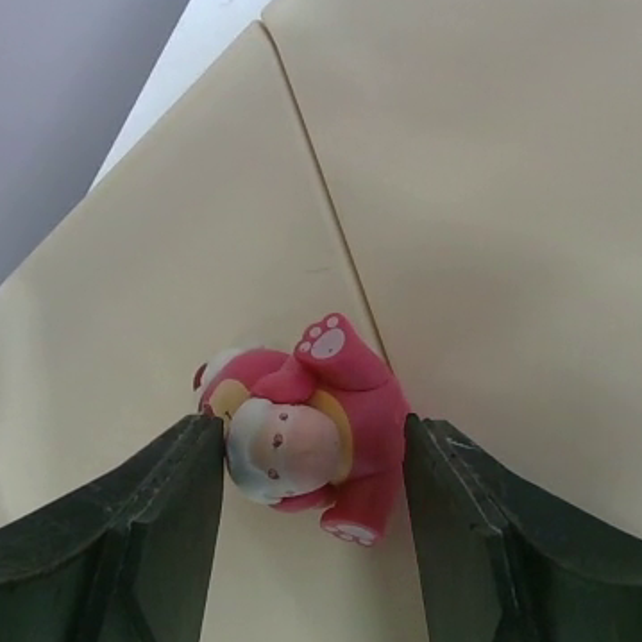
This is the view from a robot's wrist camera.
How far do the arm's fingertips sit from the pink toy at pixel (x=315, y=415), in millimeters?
approx. 5 mm

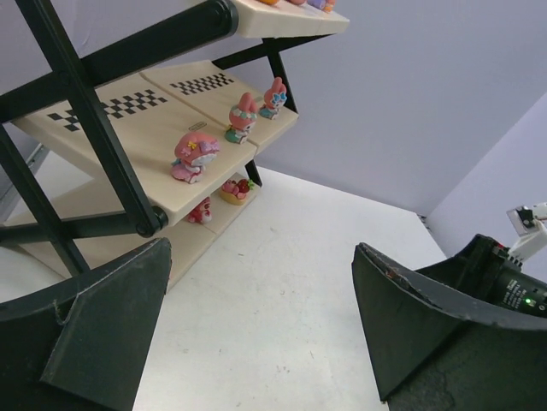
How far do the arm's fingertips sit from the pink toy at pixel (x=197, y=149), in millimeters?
approx. 224 mm

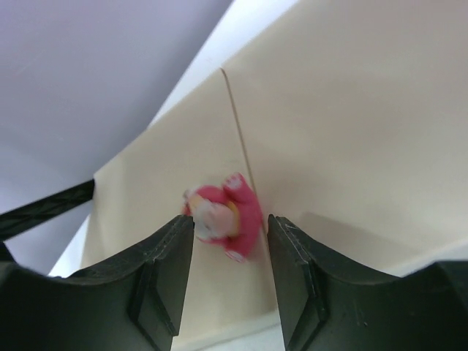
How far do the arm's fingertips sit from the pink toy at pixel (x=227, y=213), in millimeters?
approx. 8 mm

